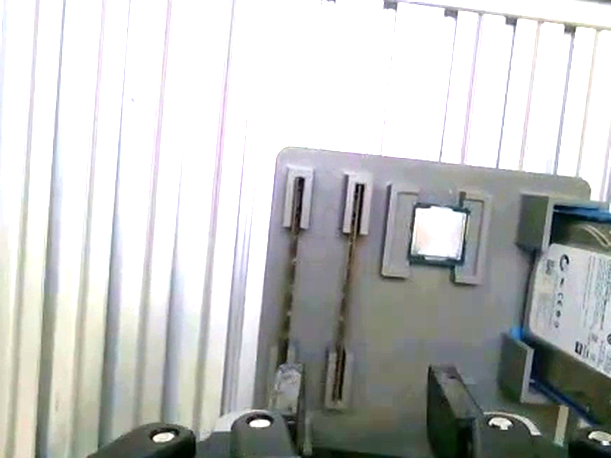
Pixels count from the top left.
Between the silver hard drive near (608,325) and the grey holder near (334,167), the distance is 6.9 inches.
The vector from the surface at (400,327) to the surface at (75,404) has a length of 8.6 inches.
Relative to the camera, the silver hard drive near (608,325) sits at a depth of 10.6 inches.
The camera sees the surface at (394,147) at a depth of 14.0 inches.
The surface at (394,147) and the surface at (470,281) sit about 3.8 inches from each other.
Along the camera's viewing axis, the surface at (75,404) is 14.6 inches out.
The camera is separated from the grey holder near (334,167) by 13.8 inches.
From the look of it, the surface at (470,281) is 13.7 inches from the camera.
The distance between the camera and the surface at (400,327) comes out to 14.2 inches.
